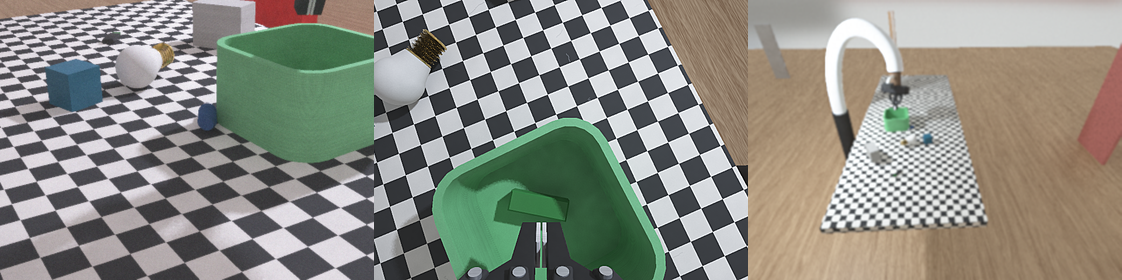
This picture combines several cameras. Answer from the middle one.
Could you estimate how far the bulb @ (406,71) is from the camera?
~18.4 centimeters
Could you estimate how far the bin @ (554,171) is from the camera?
~21.2 centimeters
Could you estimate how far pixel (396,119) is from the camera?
~21.4 centimeters
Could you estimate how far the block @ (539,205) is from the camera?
~18.6 centimeters
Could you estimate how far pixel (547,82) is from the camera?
~22.8 centimeters
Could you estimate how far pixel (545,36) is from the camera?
~23.5 centimeters
